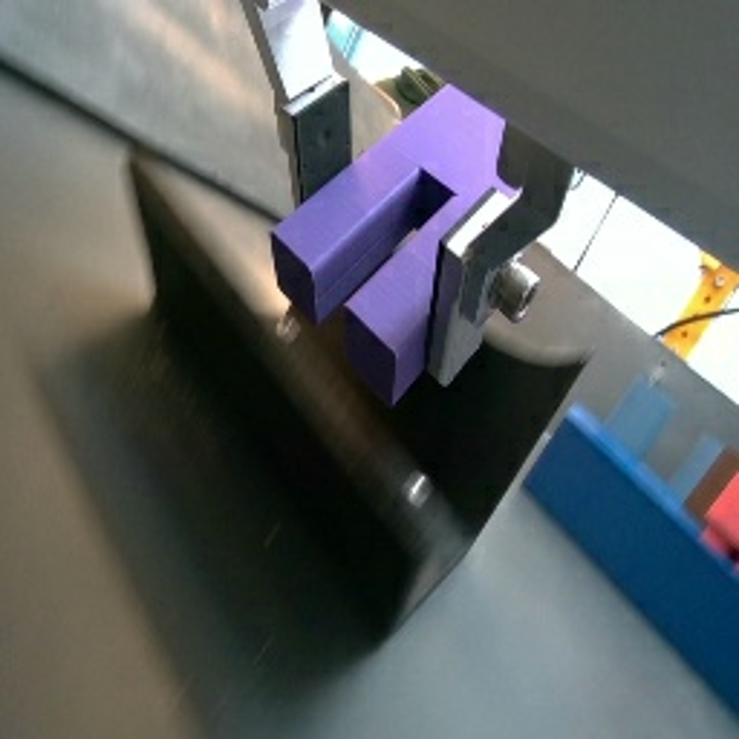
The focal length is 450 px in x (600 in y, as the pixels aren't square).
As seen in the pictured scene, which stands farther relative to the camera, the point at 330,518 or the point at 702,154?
the point at 330,518

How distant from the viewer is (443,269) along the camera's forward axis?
0.107 metres

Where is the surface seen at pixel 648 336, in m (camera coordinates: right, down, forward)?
(0.343, -0.030, 0.534)

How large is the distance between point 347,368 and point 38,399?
0.124 meters

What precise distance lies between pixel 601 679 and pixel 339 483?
15.0 centimetres

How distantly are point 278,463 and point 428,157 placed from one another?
8.8 centimetres

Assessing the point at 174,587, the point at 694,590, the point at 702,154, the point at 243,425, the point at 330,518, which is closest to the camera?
the point at 702,154

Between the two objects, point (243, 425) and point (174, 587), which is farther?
point (243, 425)

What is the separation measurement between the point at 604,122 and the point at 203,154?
1.056 feet

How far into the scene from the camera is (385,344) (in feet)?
0.376

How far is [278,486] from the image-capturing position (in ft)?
0.432

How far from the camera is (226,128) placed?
0.355m

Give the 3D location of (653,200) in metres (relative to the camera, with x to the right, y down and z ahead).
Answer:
(0.041, -0.018, 0.063)

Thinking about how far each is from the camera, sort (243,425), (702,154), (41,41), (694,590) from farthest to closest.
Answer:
1. (694,590)
2. (41,41)
3. (243,425)
4. (702,154)

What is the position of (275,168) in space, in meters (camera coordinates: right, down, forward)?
(-0.077, -0.136, 0.405)

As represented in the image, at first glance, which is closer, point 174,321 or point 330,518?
point 330,518

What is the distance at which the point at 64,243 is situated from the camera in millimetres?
153

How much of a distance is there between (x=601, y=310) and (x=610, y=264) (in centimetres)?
162.8

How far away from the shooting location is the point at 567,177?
0.087m

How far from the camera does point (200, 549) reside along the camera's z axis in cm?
10.0

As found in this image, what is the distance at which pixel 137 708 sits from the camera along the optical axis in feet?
0.232

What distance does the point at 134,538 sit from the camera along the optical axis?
0.300 feet

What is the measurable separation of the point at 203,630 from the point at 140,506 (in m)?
0.026
